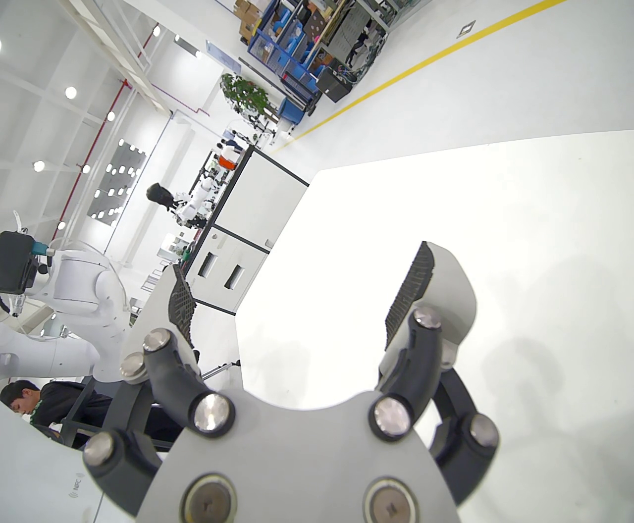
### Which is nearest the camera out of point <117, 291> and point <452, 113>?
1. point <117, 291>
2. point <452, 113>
1. point <117, 291>

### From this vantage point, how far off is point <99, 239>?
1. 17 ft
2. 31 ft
1. 17 ft

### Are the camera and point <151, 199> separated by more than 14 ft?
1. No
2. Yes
1. No

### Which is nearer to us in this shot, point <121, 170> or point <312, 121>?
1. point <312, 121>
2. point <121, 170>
1. point <312, 121>

